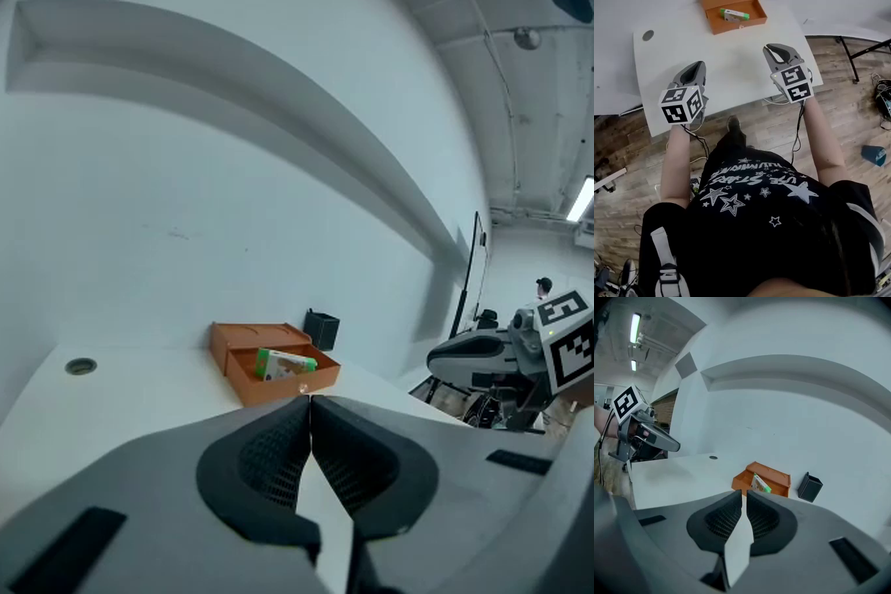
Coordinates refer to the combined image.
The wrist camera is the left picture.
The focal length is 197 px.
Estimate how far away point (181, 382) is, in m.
0.438
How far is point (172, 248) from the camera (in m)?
0.527
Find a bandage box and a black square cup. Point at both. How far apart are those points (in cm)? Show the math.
Bandage box: pixel (284, 363), depth ≈ 54.1 cm
Black square cup: pixel (322, 331), depth ≈ 85.6 cm
Gap across the image ≈ 12.8 cm
Depth gap = 85.6 - 54.1 = 31.5 cm
Total distance = √(gap across the image² + depth gap²) = √(12.8² + 31.5²) = 34.0 cm
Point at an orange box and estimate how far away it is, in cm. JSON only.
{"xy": [240, 346], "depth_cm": 55.1}
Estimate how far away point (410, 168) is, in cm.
87.4
